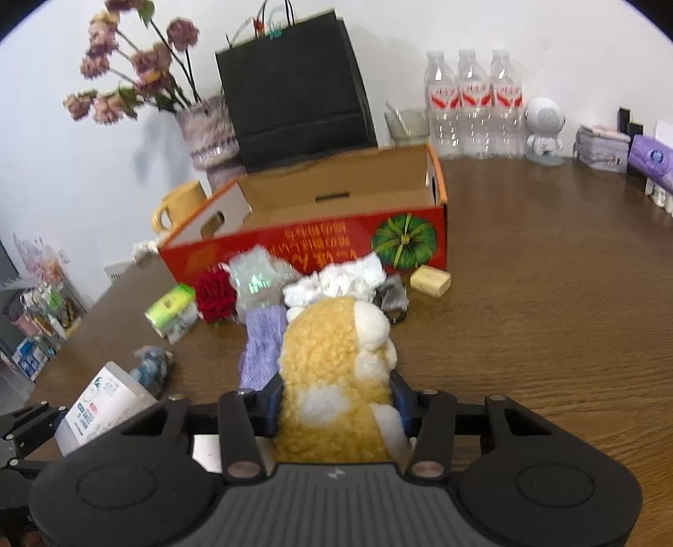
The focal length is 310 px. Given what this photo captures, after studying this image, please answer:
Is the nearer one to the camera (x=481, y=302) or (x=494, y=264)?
(x=481, y=302)

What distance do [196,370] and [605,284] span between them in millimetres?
408

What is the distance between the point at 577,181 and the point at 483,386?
0.460 metres

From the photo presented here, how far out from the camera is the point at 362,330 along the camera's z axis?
12.8cm

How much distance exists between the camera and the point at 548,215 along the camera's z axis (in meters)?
0.332

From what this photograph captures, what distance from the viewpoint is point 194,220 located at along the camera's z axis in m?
0.406

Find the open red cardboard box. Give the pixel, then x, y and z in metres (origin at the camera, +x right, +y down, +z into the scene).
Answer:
[303,240], at (-0.032, -0.060, 0.294)

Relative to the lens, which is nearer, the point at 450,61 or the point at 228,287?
the point at 228,287

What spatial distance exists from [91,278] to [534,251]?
1765 mm

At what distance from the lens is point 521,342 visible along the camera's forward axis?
0.210m

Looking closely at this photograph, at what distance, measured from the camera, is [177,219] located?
589 mm

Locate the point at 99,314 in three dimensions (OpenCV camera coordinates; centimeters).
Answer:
(-41.4, 2.1, 43.0)

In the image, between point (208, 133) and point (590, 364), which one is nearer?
point (590, 364)

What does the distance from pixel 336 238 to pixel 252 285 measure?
3.48 inches

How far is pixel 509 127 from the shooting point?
474mm

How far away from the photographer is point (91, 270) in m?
1.196

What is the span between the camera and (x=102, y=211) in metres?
0.919

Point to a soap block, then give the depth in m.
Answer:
[430,282], 0.269 m

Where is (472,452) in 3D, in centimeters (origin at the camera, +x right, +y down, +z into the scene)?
(8.2, 9.0, 16.1)
